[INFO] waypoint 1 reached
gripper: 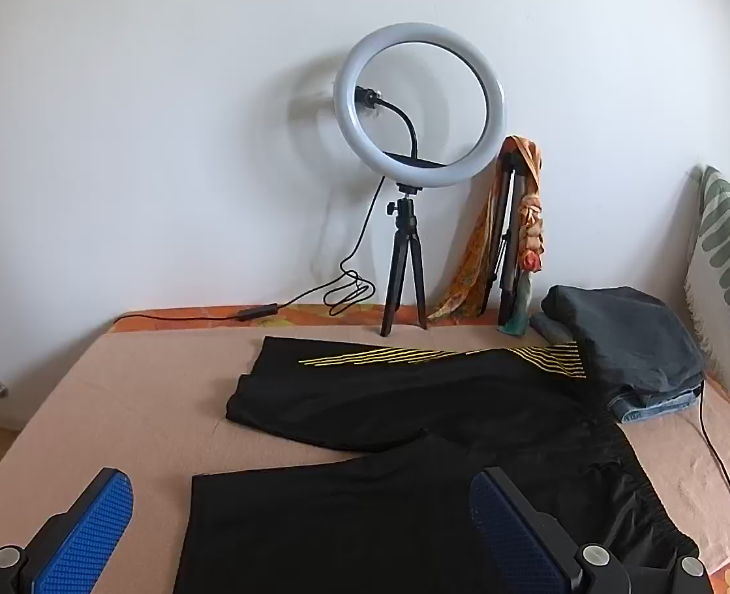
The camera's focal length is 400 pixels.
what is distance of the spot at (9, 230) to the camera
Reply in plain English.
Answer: The camera's distance to the spot at (9, 230) comes out to 22.1 inches.
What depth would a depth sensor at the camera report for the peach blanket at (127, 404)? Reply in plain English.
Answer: Relative to the camera, the peach blanket at (127, 404) sits at a depth of 16.3 inches.
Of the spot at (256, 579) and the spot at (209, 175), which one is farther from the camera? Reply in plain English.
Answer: Between the spot at (209, 175) and the spot at (256, 579), the greater distance from the camera belongs to the spot at (209, 175).
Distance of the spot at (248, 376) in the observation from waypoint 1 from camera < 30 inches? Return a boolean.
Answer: true
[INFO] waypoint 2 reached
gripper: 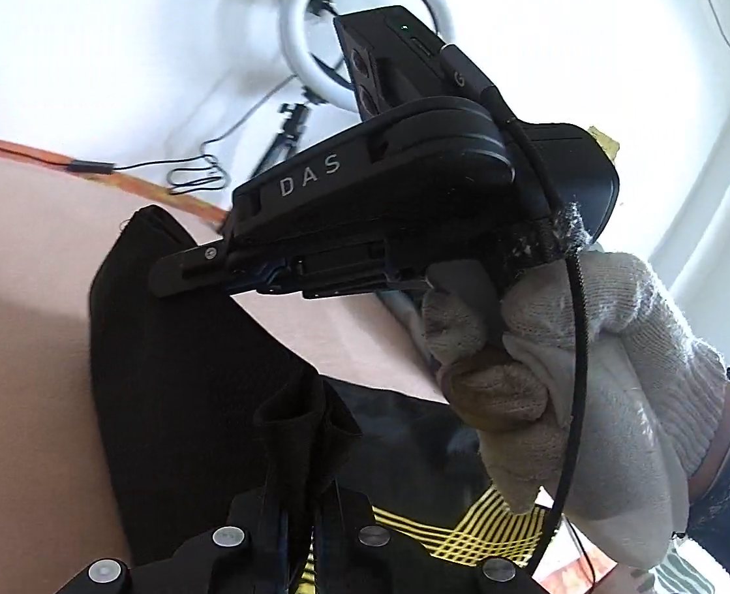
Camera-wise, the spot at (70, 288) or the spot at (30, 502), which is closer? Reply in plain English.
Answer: Comparing how far the spot at (70, 288) and the spot at (30, 502) are from the camera, the nearer is the spot at (30, 502).
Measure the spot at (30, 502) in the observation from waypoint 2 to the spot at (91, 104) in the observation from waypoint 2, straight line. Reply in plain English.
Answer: The distance from the spot at (30, 502) in the observation from waypoint 2 to the spot at (91, 104) in the observation from waypoint 2 is 21.8 inches.
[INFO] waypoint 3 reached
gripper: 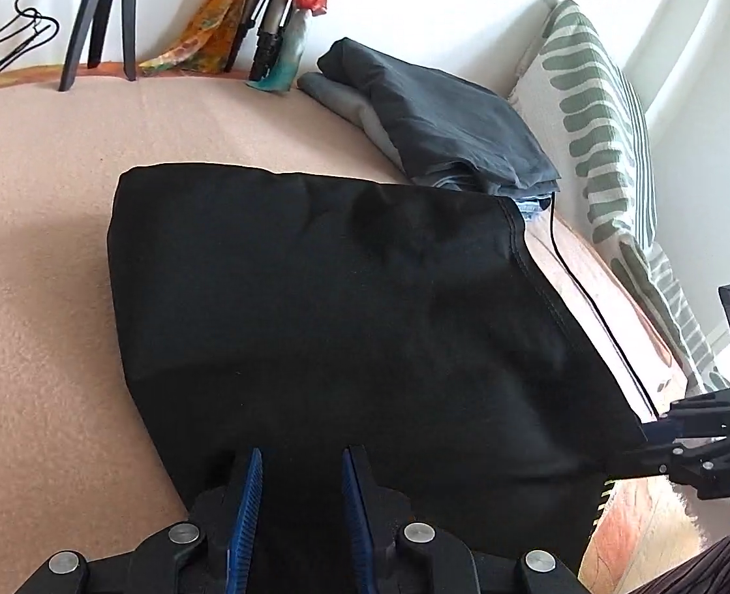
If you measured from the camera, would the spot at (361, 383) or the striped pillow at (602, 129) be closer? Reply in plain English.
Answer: Comparing the spot at (361, 383) with the striped pillow at (602, 129), the nearer to the camera is the spot at (361, 383).
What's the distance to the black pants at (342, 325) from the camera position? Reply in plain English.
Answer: The distance from the camera to the black pants at (342, 325) is 6.3 inches.
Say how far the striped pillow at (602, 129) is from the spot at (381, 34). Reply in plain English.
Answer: A string stretched from the striped pillow at (602, 129) to the spot at (381, 34) would measure 16.8 inches.
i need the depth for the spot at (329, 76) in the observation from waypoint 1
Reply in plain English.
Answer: Measured from the camera, the spot at (329, 76) in the observation from waypoint 1 is 22.4 inches away.
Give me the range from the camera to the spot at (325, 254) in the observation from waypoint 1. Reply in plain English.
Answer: The estimated depth of the spot at (325, 254) in the observation from waypoint 1 from the camera is 26.9 inches.
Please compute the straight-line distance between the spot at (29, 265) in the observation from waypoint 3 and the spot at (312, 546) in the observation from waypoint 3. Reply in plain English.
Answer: The actual distance between the spot at (29, 265) in the observation from waypoint 3 and the spot at (312, 546) in the observation from waypoint 3 is close to 6.3 inches.
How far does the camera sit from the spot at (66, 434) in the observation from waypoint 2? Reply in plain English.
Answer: The range from the camera to the spot at (66, 434) in the observation from waypoint 2 is 5.9 inches.
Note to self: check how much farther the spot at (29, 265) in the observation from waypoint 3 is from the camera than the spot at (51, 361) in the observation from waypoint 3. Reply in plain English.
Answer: The extra depth of the spot at (29, 265) in the observation from waypoint 3 over the spot at (51, 361) in the observation from waypoint 3 is 0.8 inches.
